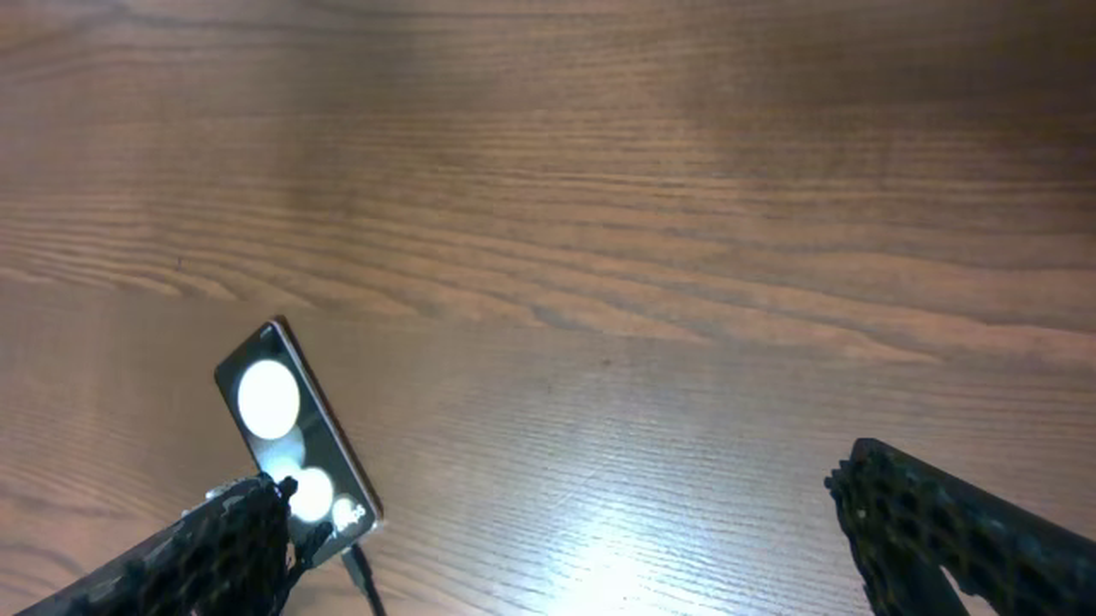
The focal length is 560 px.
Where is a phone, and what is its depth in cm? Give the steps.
Position in the image: (295, 438)
Edge pixels: (243, 342), (349, 545)
Size in pixels = √((349 - 243)² + (545 - 342)²) = 229 px
Physical size ≈ 16.4 cm
Depth = focal length · physical size / size in pixels = 560 · 16.4 / 229 = 40.1 cm
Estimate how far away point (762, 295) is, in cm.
29.2
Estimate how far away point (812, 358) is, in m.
0.281
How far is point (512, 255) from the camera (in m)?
0.342
